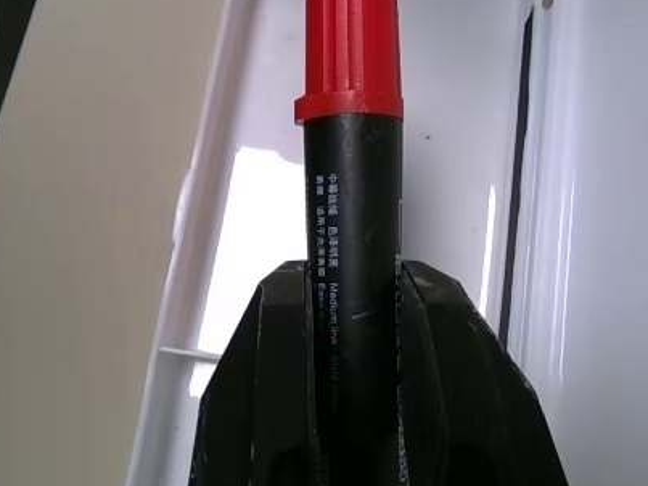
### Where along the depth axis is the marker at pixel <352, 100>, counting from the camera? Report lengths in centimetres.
10.5 centimeters

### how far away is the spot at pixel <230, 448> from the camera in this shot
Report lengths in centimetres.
7.9 centimeters

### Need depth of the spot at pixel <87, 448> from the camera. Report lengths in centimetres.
16.0 centimeters

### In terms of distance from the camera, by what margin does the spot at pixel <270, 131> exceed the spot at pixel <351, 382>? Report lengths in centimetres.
6.6 centimeters

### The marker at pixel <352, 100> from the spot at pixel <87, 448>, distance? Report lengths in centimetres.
11.4 centimeters

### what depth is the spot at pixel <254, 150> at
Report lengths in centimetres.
17.3 centimeters

